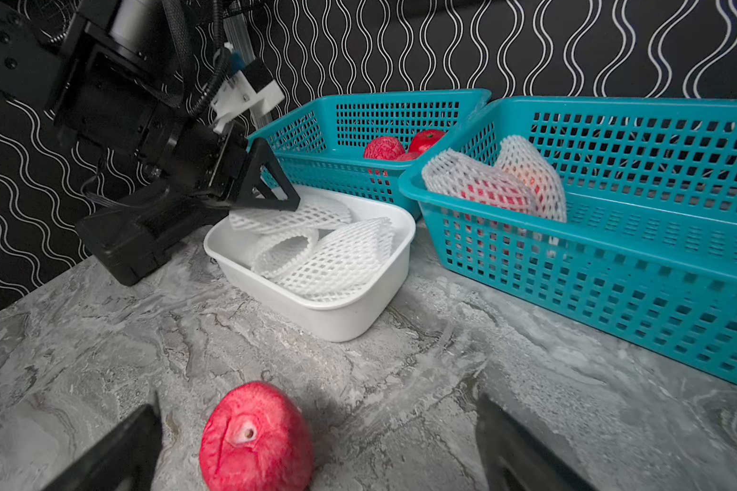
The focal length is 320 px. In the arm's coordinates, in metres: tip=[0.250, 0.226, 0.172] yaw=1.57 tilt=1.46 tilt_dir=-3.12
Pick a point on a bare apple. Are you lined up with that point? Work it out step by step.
Bare apple: pixel (255, 450)
Going straight down, the gripper lands: below the image
Error right in the image ≈ -0.062 m
Error up in the image ≈ 0.045 m
Image right, in the arm's axes = (cos(yaw), sin(yaw)) = (cos(1.57), sin(1.57)) = (0.001, 1.000)
Image up, in the arm's axes = (-sin(yaw), cos(yaw)) = (-1.000, 0.001)
Move = error right × image right + error up × image up = -0.062 × (0.001, 1.000) + 0.045 × (-1.000, 0.001) = (-0.045, -0.062) m
Target = tip + move = (0.250, 0.226) + (-0.045, -0.062) = (0.205, 0.164) m
Distance to move = √((-0.045)² + (-0.062)²) = 0.077 m
Lined up (within 0.02 m)? 0.077 ≥ 0.02, so no
